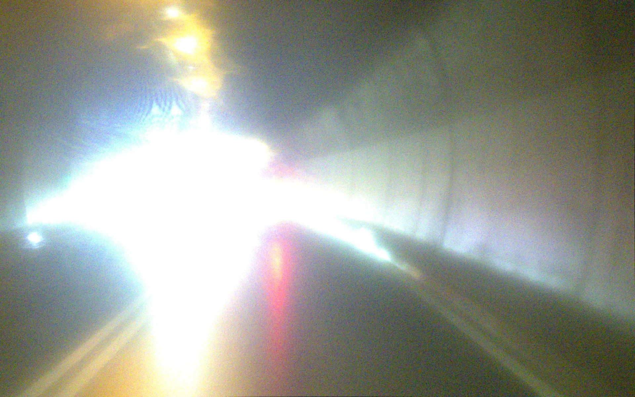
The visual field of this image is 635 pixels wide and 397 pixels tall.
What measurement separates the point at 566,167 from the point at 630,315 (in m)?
3.99

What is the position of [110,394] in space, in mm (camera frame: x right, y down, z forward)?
(-1498, 1450, 8283)

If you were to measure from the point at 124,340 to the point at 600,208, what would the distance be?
563 centimetres

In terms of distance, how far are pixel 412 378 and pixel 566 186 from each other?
6.38 metres

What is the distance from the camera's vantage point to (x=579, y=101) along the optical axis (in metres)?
13.6

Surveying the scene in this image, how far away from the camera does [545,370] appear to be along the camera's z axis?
894 cm

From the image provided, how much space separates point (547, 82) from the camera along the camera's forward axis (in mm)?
15517

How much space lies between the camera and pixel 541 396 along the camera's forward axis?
8160 millimetres

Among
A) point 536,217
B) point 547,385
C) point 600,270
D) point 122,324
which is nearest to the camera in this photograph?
point 547,385

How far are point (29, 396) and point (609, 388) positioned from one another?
13.0 ft

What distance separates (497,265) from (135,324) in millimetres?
7903

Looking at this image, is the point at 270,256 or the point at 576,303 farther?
the point at 270,256

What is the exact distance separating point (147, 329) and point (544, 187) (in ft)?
21.3

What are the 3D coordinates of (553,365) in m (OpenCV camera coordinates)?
(1.86, 1.33, 8.89)

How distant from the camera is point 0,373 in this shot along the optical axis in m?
8.24

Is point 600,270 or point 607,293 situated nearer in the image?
point 607,293

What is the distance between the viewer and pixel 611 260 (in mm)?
11838

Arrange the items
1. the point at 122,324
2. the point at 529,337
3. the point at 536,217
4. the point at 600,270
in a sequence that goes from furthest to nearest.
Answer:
the point at 536,217, the point at 600,270, the point at 122,324, the point at 529,337

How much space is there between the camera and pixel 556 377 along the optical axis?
8.54 metres

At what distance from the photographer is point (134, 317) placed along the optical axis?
12.3 metres

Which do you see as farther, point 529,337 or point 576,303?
point 576,303

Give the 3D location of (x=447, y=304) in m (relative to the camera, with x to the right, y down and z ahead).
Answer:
(1.61, 1.34, 13.87)

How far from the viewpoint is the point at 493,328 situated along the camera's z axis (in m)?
11.4
